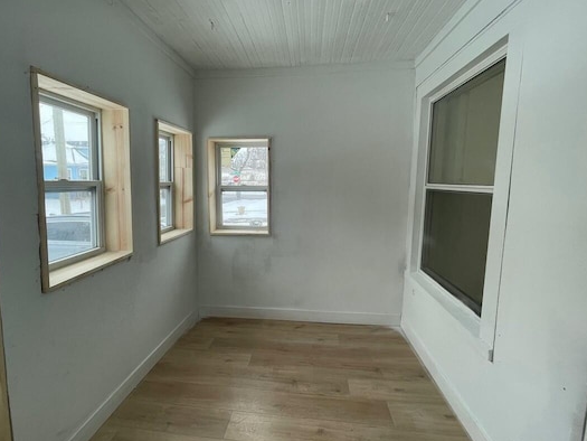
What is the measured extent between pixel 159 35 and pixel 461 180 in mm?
2552

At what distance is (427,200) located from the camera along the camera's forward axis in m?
2.68

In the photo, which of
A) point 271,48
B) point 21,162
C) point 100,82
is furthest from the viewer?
point 271,48

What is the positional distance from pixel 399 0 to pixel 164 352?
125 inches

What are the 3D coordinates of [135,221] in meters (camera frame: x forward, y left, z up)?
(1.98, 1.14, 0.00)

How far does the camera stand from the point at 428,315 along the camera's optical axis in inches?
96.1

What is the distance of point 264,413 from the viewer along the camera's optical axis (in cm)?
187

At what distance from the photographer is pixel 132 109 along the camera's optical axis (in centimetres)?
188

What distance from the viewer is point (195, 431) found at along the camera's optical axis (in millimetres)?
1701

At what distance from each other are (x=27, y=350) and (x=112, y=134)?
4.33 feet

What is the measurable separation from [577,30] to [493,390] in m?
1.67

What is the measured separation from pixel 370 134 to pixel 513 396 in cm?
223

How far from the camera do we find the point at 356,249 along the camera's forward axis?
3041 mm

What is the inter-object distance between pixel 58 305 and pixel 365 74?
302 centimetres

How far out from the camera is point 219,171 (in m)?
3.16

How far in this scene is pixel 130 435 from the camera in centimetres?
164

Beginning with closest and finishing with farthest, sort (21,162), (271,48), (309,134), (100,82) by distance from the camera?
1. (21,162)
2. (100,82)
3. (271,48)
4. (309,134)

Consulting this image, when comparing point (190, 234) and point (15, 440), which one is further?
point (190, 234)

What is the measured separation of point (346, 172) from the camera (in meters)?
2.94

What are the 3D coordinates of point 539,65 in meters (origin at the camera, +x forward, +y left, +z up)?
(1.31, -1.06, 0.68)

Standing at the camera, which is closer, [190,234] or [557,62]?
[557,62]

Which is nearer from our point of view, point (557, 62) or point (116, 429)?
point (557, 62)

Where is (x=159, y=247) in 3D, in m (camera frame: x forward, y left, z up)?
(2.32, 1.14, -0.23)
